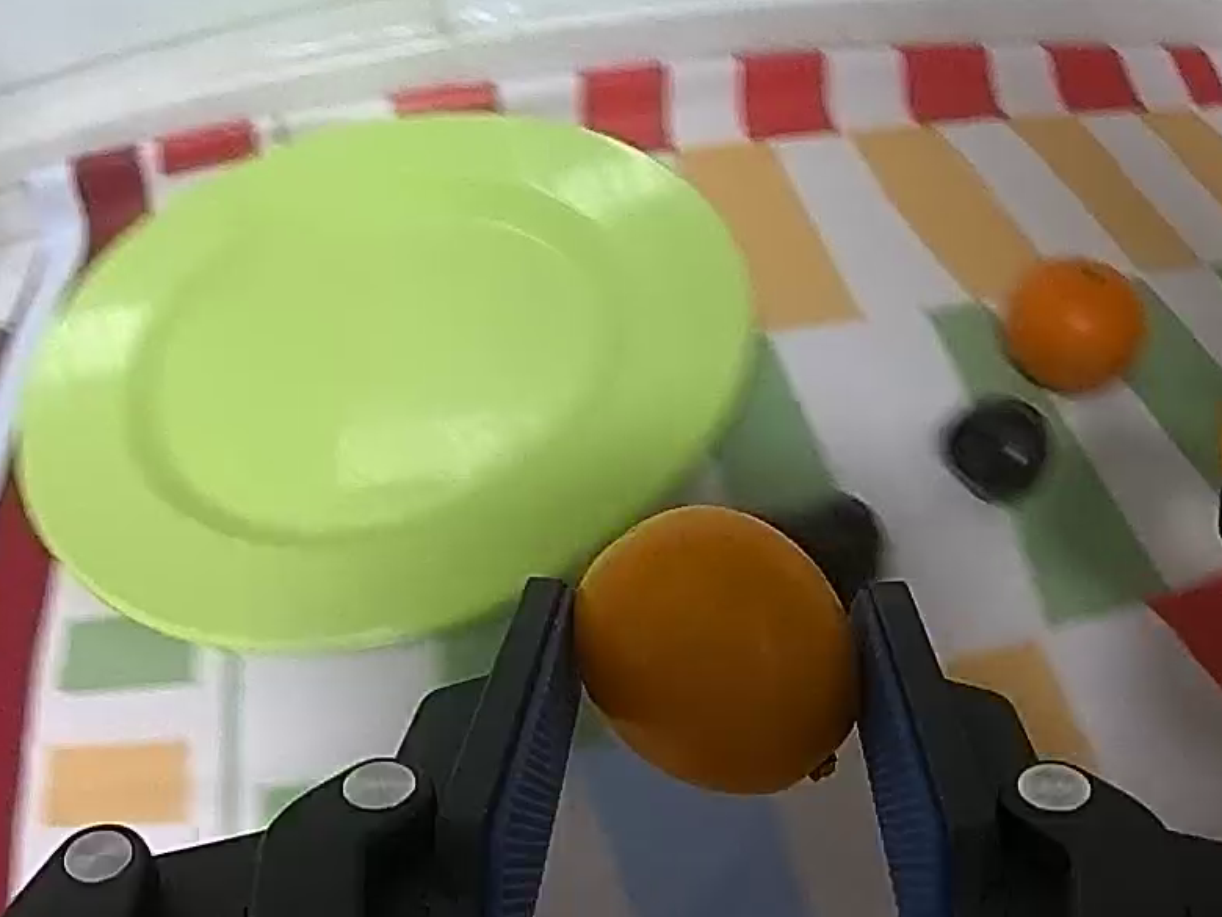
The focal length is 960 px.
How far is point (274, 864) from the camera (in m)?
0.065
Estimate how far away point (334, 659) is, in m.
0.203
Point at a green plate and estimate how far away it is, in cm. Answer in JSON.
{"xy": [390, 369], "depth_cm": 26.6}
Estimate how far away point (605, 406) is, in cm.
25.0
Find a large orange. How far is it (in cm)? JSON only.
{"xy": [1078, 312], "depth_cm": 25.3}
